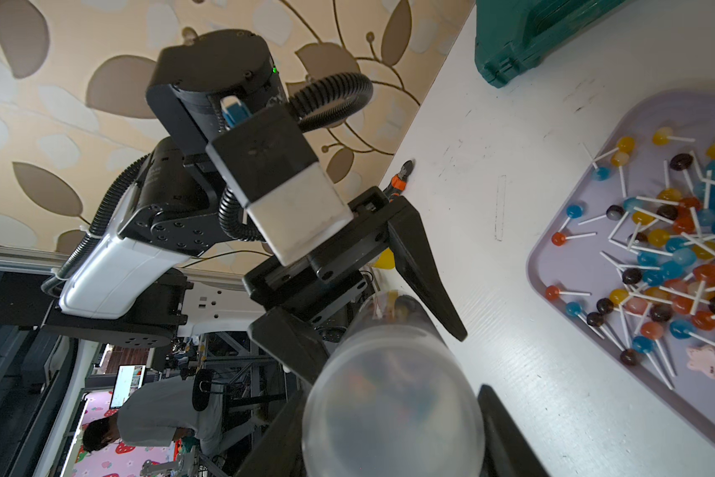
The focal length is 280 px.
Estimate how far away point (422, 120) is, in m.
0.57
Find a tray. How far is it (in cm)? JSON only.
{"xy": [573, 266], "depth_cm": 30.6}
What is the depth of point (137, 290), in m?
0.29
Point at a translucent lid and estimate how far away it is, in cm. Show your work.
Pixel: (393, 436)
Opposite edges: (304, 413), (480, 413)
Size in pixels = 480 − 304 = 176 px
True size ≈ 5.2 cm
Distance from the camera = focal length × true size ÷ size in pixels = 280 × 5.2 ÷ 176 = 8.3 cm
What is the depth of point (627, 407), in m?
0.26
